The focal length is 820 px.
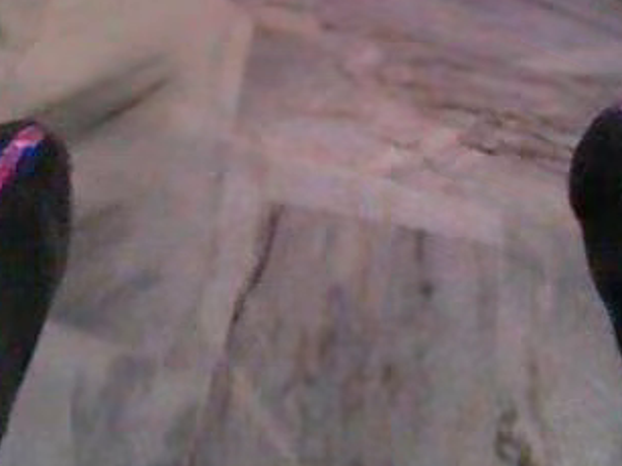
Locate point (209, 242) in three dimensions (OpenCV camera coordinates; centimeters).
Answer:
(-12.1, 1.0, 98.2)

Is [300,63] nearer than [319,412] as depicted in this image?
No

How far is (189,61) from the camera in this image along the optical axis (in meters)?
1.142

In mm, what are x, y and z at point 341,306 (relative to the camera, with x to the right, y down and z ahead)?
(34, 84, 971)

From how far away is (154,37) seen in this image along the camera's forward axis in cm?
115.5

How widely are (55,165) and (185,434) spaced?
78.9 centimetres

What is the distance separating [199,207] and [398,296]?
0.855ft

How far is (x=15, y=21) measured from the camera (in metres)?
1.120

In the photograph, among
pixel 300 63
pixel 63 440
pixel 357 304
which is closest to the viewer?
pixel 63 440

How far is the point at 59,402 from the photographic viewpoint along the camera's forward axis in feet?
2.761

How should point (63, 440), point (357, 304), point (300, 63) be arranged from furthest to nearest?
1. point (300, 63)
2. point (357, 304)
3. point (63, 440)

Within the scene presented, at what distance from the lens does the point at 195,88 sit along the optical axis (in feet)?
3.665

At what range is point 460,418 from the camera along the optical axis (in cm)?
92.5

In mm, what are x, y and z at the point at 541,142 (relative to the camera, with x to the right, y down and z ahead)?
(330, -131, 1193)

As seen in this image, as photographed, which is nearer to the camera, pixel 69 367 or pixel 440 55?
pixel 69 367

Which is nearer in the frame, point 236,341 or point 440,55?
point 236,341

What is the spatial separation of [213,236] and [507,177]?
42.1 centimetres

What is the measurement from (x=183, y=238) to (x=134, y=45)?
1.090 feet

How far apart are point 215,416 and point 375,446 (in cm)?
16.9

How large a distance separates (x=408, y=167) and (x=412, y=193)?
0.151 ft

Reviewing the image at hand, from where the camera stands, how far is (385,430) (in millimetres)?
900

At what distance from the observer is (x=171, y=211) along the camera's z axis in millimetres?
995

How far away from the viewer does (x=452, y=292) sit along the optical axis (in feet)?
3.326
